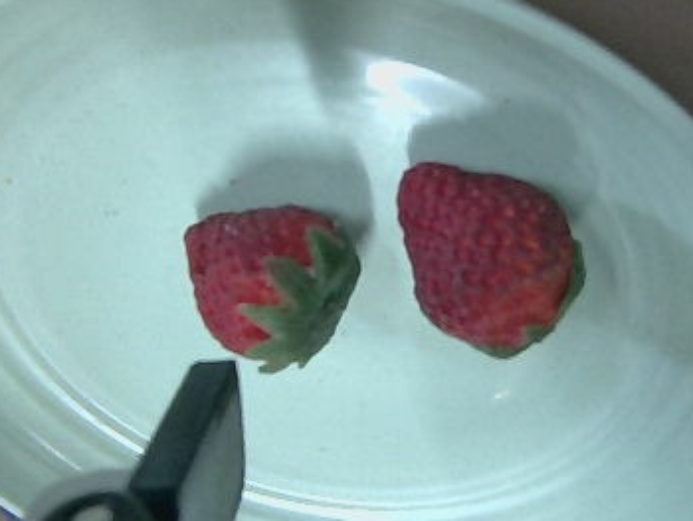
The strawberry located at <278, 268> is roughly 3.2 centimetres across.
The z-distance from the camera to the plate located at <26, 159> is 18.1 centimetres.
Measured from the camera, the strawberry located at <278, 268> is 16.9 centimetres away.
